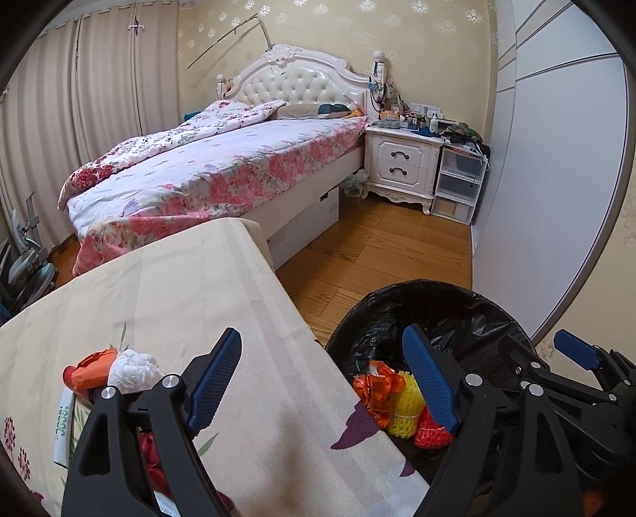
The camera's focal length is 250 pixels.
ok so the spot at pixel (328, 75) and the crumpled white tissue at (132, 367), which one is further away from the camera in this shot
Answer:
the spot at pixel (328, 75)
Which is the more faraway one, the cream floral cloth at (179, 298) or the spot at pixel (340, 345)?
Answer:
the spot at pixel (340, 345)
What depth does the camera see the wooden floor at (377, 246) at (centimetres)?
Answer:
approx. 134.1 centimetres
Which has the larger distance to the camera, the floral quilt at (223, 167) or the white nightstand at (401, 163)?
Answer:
the white nightstand
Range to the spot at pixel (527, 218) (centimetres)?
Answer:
approx. 54.2 centimetres
